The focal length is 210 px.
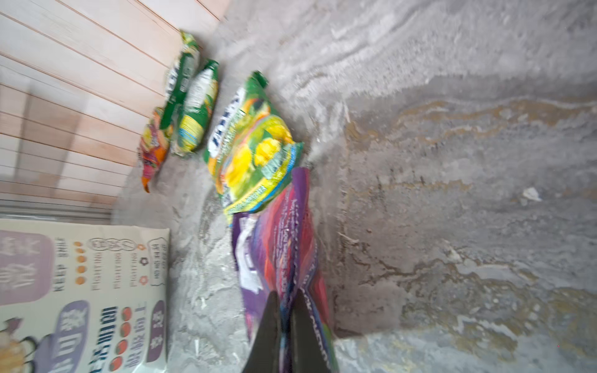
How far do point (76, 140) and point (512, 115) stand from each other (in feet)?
2.565

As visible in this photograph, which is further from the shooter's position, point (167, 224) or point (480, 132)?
point (167, 224)

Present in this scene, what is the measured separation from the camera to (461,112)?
0.130 metres

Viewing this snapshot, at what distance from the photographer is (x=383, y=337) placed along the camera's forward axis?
0.136m

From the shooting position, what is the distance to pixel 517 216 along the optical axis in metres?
0.107

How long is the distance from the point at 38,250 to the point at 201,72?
0.963ft

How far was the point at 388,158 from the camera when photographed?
0.504ft

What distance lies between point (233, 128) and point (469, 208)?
0.706ft

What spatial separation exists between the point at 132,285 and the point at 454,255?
1.151 feet

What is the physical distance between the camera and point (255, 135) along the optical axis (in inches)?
8.21

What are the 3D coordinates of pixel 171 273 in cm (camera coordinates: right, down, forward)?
(-19.1, 14.3, 35.3)

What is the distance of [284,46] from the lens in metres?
0.259

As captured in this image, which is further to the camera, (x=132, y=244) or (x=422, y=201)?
(x=132, y=244)

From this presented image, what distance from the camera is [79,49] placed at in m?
0.388

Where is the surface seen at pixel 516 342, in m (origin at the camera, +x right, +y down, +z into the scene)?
(0.112, 0.072, 0.100)

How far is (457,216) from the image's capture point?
122 mm

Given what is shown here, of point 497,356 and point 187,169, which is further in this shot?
point 187,169
